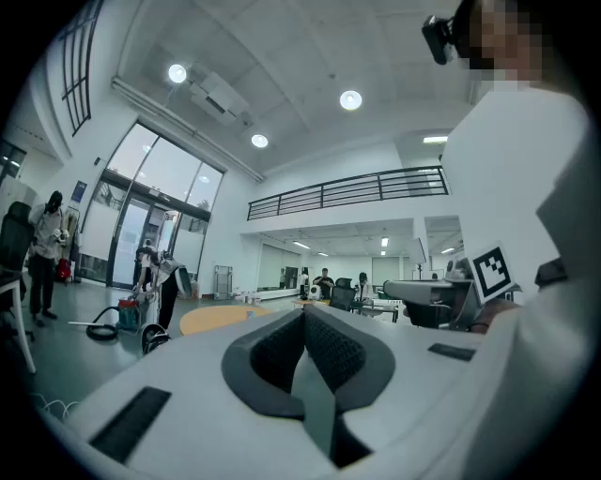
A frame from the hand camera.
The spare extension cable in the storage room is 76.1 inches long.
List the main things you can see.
Gripper, people, chairs, round tabletop, ceiling lights, railing, black-and-white marker, glass doors
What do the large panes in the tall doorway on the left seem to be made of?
Glass
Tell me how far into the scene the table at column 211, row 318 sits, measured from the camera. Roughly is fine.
89 cm
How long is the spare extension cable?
The spare extension cable is 76.1 inches long.
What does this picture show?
A wide fisheye view of a bright, high-ceilinged indoor workspace with several people, desks and equipment, seen past a dark gripper in the foreground.
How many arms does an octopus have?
An octopus has eight arms.
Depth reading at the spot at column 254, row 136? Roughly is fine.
342 cm
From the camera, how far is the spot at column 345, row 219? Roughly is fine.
295 cm
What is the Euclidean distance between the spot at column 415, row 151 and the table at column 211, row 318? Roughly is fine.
564 cm
